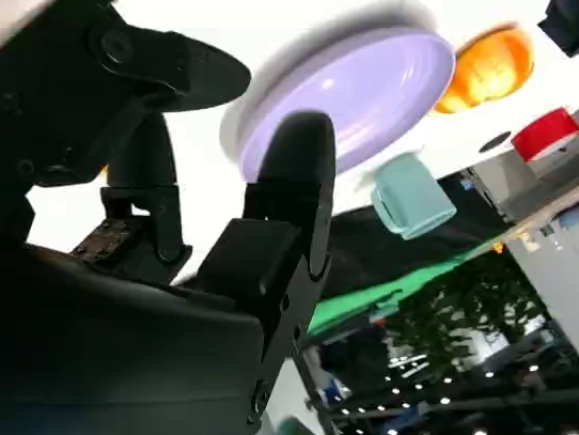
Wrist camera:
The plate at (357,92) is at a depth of 35.3 centimetres.
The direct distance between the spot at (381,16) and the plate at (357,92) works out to 7.4 centimetres.
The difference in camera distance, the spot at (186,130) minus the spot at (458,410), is -345.1 centimetres.
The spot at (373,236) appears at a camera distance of 98.7 centimetres.
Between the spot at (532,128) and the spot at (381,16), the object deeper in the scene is the spot at (532,128).
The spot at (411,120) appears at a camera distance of 40.8 centimetres.
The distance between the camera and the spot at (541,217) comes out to 206.2 centimetres.
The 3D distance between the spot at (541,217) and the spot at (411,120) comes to 198.8 centimetres.
